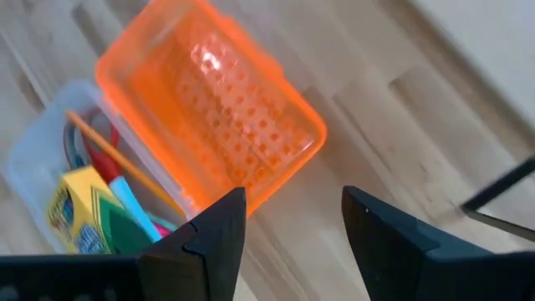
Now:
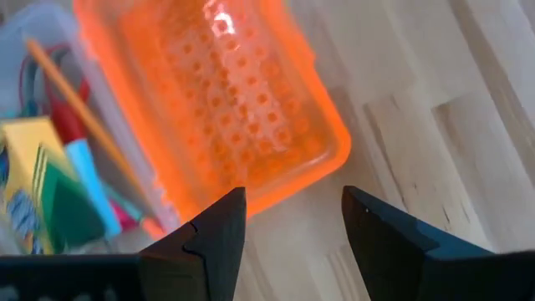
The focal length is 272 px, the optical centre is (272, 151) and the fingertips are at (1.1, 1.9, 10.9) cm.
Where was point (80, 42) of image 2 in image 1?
[105, 103]
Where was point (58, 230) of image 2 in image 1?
[118, 249]
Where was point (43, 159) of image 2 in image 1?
[96, 197]
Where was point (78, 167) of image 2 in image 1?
[122, 198]
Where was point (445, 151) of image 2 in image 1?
[406, 113]
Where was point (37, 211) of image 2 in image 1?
[100, 238]
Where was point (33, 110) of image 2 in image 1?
[79, 163]
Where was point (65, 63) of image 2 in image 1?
[96, 123]
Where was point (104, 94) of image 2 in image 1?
[132, 139]
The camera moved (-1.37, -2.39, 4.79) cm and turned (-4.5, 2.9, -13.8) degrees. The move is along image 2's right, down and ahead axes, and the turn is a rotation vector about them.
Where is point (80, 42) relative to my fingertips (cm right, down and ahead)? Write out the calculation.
Match in image 1: (105, 103)
Lens distortion: small
With the camera's turn undone = (105, 103) rotated by (4.5, -2.9, 13.8) degrees = (101, 36)
Disparity in x = 101 - 80 = 21 px
Pixels from centre = 101 - 272 = -171 px
Depth = (focal length * move right - pixels from centre * move ahead) / disparity = (272 * (-1.37) - (-171) * 4.79) / 21 = (-372.64 - (-819.09)) / 21 = 446.45 / 21 = 21.3 cm
Right of the camera ≈ -15.3 cm
Down from the camera ≈ -8.6 cm
From the fingertips = (right, down, depth) - fingertips = (-15.3, -8.6, 21.3) - (1.1, 1.9, 10.9) = (-16.4, -10.5, 10.4) cm
Between the fingers? no
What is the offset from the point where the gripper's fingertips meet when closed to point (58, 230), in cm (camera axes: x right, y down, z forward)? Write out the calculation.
Match in image 1: (118, 249)
Lens distortion: small
With the camera's turn undone = (118, 249) rotated by (4.5, -2.9, 13.8) degrees = (86, 187)
Disparity in y = 187 - 230 = -43 px
Pixels from centre = 187 - 151 = 36 px
Depth = (focal length * move down - pixels from centre * move ahead) / disparity = (272 * (-2.39) - 36 * 4.79) / (-43) = (-650.08 - 172.44) / (-43) = -822.52 / (-43) = 19.1 cm
Right of the camera ≈ -15.2 cm
Down from the camera ≈ 5.6 cm
From the fingertips = (right, down, depth) - fingertips = (-15.2, 5.6, 19.1) - (1.1, 1.9, 10.9) = (-16.3, 3.7, 8.2) cm
Between the fingers? no
